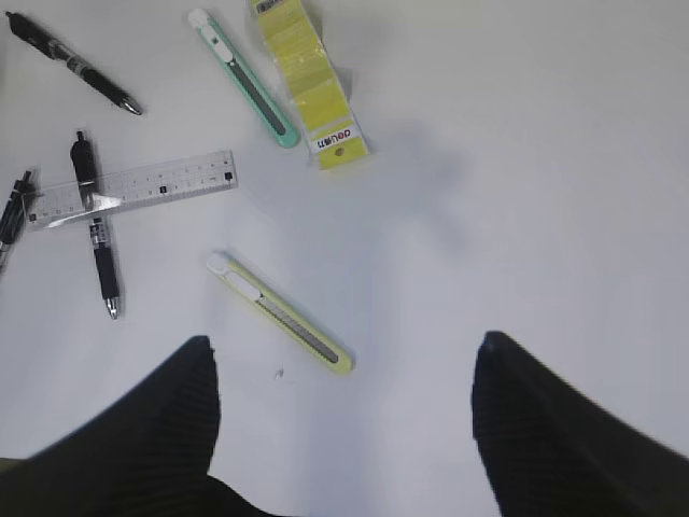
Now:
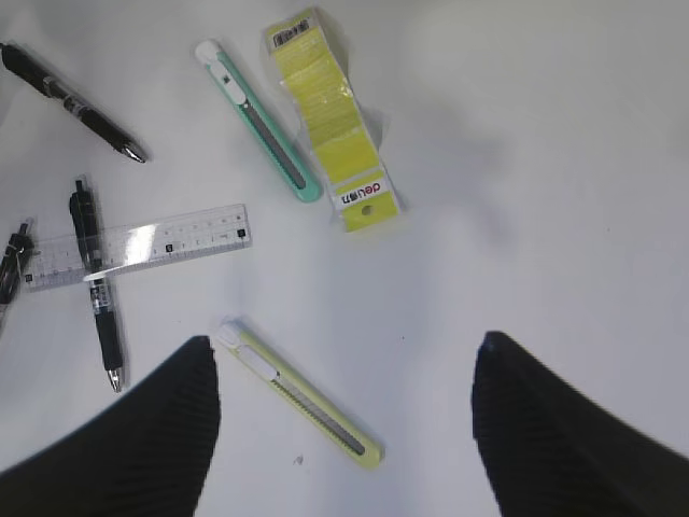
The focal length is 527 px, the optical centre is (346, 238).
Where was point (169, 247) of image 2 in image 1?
[163, 188]
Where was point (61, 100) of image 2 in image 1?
[65, 61]
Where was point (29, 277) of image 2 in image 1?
[33, 216]
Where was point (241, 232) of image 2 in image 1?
[228, 174]
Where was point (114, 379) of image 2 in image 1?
[112, 310]
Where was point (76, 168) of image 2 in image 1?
[76, 120]
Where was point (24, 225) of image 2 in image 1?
[27, 173]
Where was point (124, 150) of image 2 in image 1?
[122, 104]
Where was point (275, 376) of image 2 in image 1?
[258, 297]
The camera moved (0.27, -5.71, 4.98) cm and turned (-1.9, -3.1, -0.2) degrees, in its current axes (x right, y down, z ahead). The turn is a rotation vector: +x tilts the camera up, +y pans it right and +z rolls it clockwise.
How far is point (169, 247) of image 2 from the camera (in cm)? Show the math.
In image 1: (163, 188)
Lens distortion: small
Corrected for the turn = (163, 188) rotated by (1.9, 3.1, 0.2) degrees = (194, 171)
Parallax in y = 171 - 247 = -76 px
Pixels from centre = 171 - 238 = -67 px
Depth = (focal length × move down - pixels from centre × move ahead) / parallax = (527 × (-5.71) - (-67) × 4.98) / (-76) = (-3009.17 - (-333.66)) / (-76) = -2675.51 / (-76) = 35.2 cm
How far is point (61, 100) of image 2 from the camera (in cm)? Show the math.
In image 1: (65, 61)
Lens distortion: small
Corrected for the turn = (65, 61) rotated by (1.9, 3.1, 0.2) degrees = (98, 45)
Parallax in y = 45 - 100 = -55 px
Pixels from centre = 45 - 238 = -193 px
Depth = (focal length × move down - pixels from centre × move ahead) / parallax = (527 × (-5.71) - (-193) × 4.98) / (-55) = (-3009.17 - (-961.14)) / (-55) = -2048.03 / (-55) = 37.2 cm
